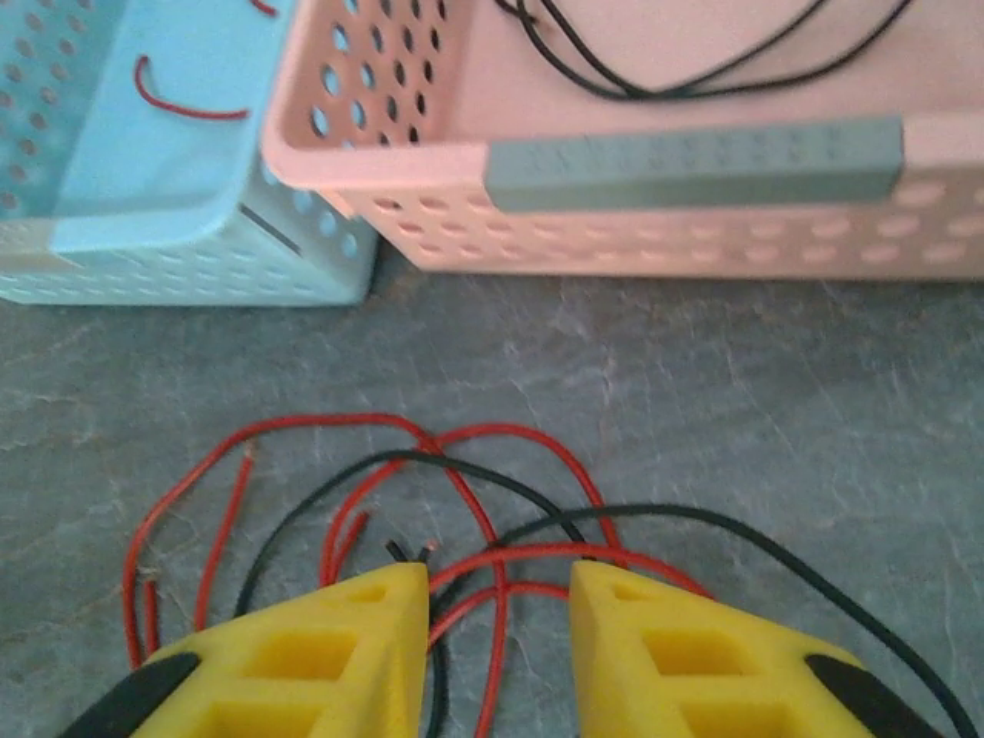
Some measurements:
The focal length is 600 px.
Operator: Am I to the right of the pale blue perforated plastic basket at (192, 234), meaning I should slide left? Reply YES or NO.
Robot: YES
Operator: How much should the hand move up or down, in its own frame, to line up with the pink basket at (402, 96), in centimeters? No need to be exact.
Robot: 7cm up
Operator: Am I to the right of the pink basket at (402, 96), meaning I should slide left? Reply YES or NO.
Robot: YES
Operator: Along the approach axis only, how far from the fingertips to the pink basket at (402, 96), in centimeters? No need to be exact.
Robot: ~16cm
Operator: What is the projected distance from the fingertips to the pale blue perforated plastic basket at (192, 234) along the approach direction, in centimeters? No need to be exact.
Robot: ~8cm
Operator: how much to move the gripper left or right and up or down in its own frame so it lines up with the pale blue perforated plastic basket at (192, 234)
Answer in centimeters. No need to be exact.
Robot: 8cm left; 4cm up
